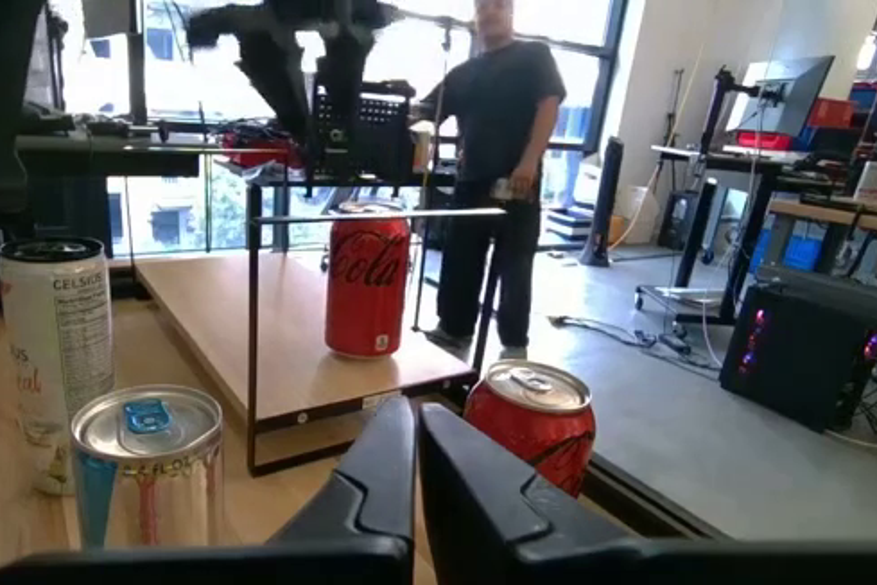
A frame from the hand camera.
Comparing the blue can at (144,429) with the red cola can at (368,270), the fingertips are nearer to the blue can.
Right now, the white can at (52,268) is eleven inches from the gripper tips.
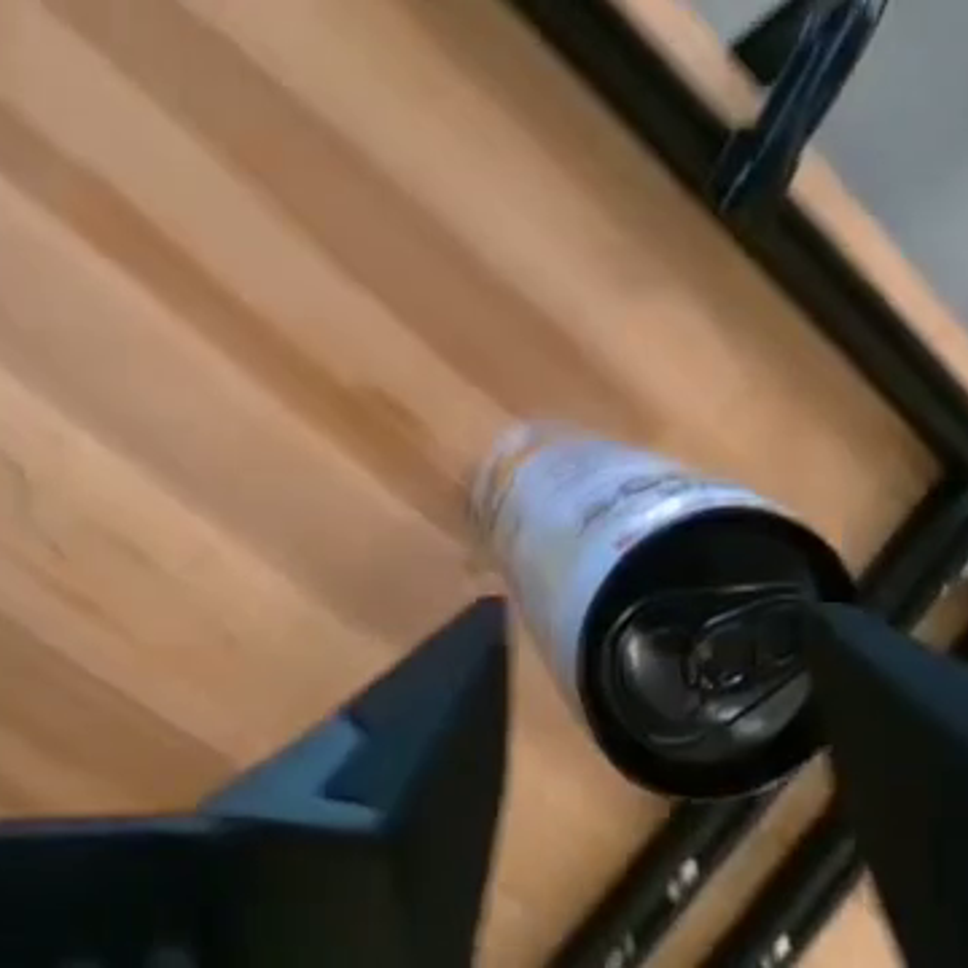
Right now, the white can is two inches from the gripper tips.
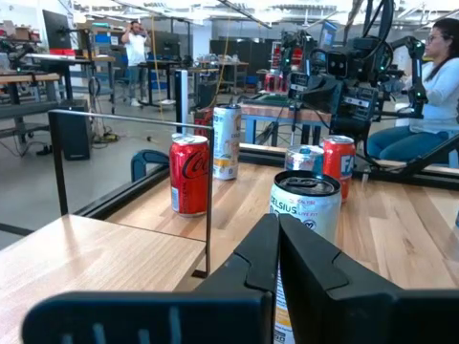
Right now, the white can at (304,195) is five inches from the gripper tips.
